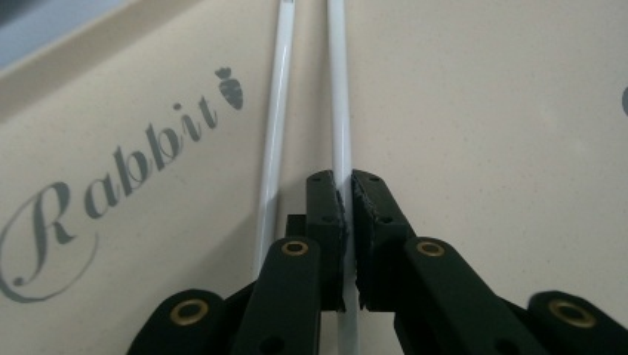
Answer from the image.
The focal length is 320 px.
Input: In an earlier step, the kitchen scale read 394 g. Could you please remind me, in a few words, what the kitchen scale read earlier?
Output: It read 394 g.
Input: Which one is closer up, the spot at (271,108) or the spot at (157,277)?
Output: the spot at (157,277)
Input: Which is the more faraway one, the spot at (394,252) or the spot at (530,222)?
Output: the spot at (530,222)
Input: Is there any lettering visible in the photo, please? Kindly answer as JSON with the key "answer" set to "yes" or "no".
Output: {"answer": "yes"}
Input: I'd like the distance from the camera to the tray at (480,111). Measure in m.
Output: 0.142 m
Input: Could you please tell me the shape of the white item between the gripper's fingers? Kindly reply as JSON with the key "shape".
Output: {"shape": "long, thin rod"}
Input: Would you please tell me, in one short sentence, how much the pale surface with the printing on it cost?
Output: I can't tell its price from the photo.
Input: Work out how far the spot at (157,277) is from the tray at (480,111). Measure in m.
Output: 0.145 m
